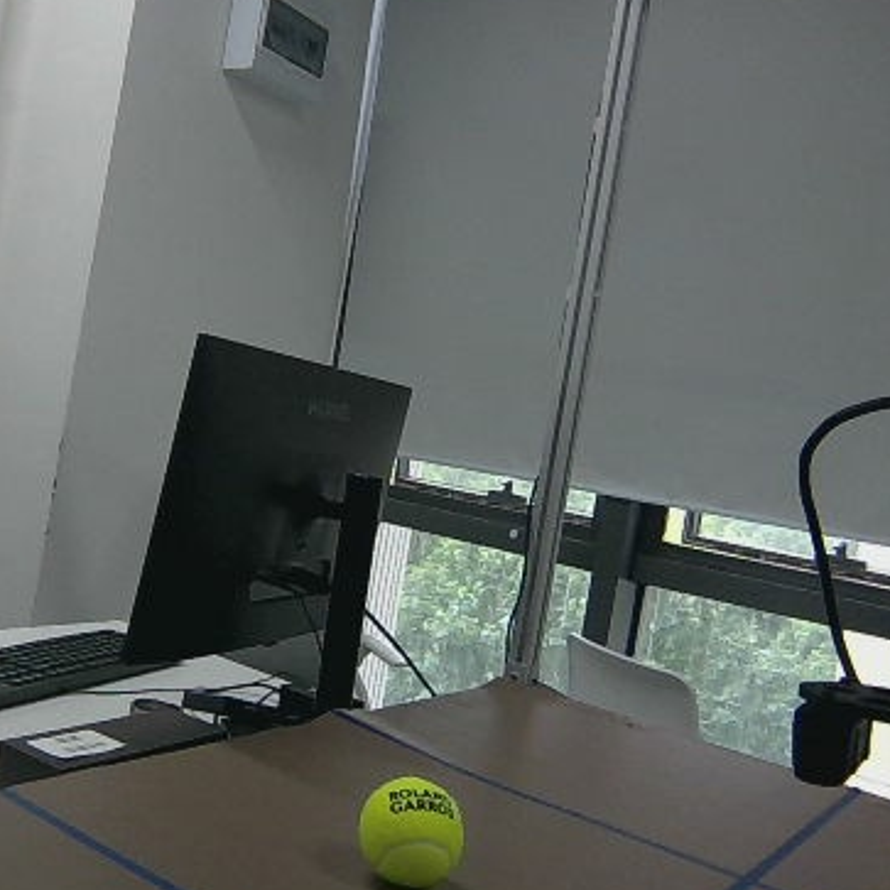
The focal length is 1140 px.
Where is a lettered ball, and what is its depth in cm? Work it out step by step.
Location: (408, 829)
Edges: (410, 778), (410, 886)
Apparent span = 886 - 778 = 108 px
Real span: about 6.6 cm
Distance = focal length * real span / apparent span = 1140 * 6.6 / 108 = 69.7 cm
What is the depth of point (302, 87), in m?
2.836
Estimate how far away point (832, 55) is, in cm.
249.4
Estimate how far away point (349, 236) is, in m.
3.098
